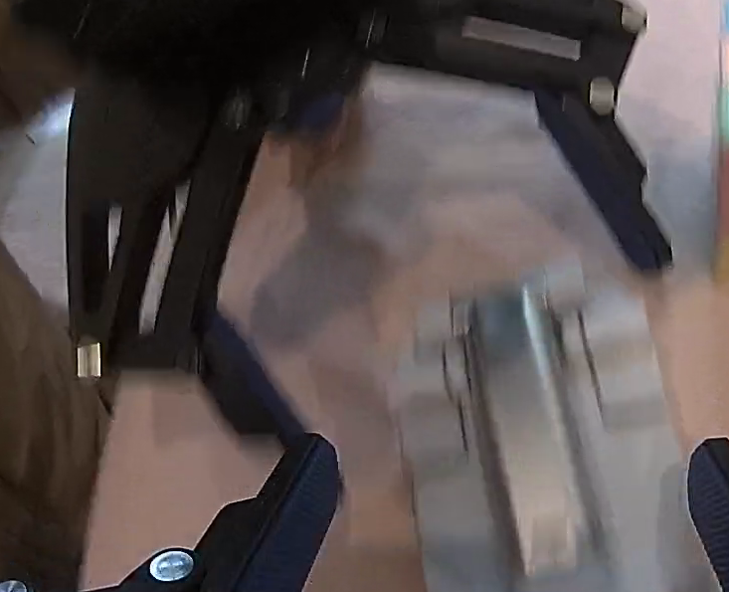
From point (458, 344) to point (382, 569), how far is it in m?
0.059

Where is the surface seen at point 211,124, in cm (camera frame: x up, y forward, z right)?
(3.6, 12.6, -3.4)

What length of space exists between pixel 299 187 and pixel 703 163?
0.427 ft

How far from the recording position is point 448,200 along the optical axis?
18.0 cm

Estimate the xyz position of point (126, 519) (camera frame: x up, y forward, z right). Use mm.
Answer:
(-66, 171, -76)

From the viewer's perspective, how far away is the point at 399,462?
0.477ft

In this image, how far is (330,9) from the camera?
0.122 meters

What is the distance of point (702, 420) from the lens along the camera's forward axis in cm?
12.1

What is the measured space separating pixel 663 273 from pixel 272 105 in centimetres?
10.2

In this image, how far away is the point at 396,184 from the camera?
0.629ft

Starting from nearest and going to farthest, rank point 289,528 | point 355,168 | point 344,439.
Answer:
point 289,528 → point 344,439 → point 355,168

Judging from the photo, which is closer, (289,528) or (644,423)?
(289,528)

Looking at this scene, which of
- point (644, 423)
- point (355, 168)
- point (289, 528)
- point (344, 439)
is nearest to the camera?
point (289, 528)

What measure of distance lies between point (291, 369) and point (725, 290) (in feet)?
0.384

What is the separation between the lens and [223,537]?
8.7cm

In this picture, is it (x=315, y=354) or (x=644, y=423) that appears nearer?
(x=644, y=423)

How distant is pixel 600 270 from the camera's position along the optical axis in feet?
0.488

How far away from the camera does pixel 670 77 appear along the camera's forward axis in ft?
0.558

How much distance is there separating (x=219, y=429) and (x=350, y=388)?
42 millimetres

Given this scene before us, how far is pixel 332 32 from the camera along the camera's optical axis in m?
0.122

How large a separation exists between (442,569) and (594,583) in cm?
3.4

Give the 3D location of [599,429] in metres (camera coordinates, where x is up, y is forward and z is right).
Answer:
(-0.030, 0.129, 0.051)

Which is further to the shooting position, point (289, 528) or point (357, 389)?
point (357, 389)
